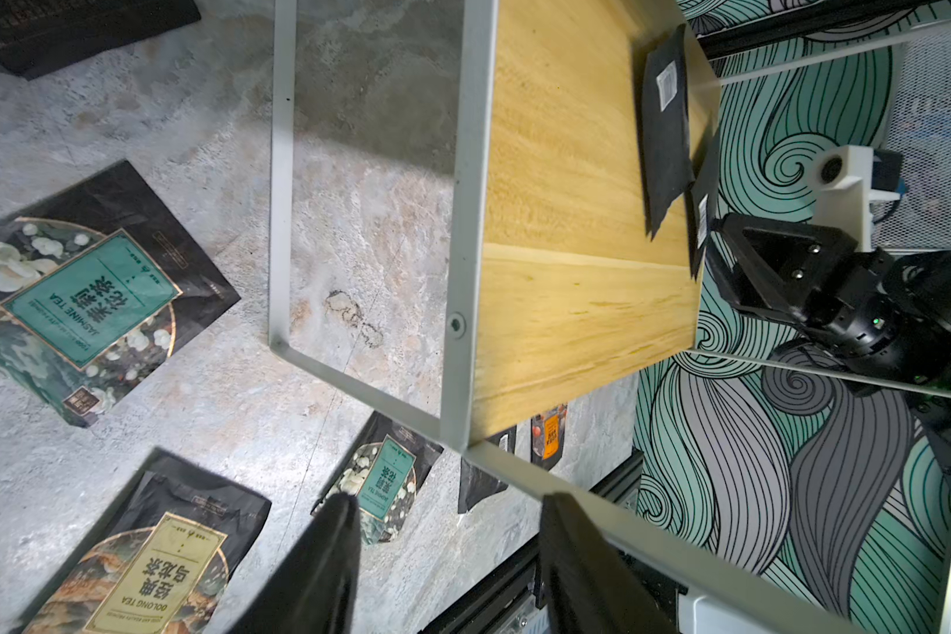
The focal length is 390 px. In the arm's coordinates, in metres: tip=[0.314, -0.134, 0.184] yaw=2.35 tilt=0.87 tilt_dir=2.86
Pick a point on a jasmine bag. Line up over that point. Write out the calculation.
Jasmine bag: at (75, 293)
Spot straight below the gripper: (223, 369)
Error right in the picture ≈ -0.058 m
Error up in the picture ≈ 0.044 m
Picture right, in the arm's axes = (cos(yaw), sin(yaw)) = (cos(2.35), sin(2.35)) = (-0.703, 0.711)
Picture up, in the arm's axes = (-sin(yaw), cos(yaw)) = (-0.711, -0.703)
Move = error right × picture right + error up × picture up = -0.058 × (-0.703, 0.711) + 0.044 × (-0.711, -0.703) = (0.009, -0.072) m
Target = tip + move = (0.314, -0.134) + (0.009, -0.072) = (0.323, -0.206) m
Length of the move = √(0.009² + (-0.072)²) = 0.073 m
Lined up to begin with (within 0.02 m)? 0.073 ≥ 0.02, so no
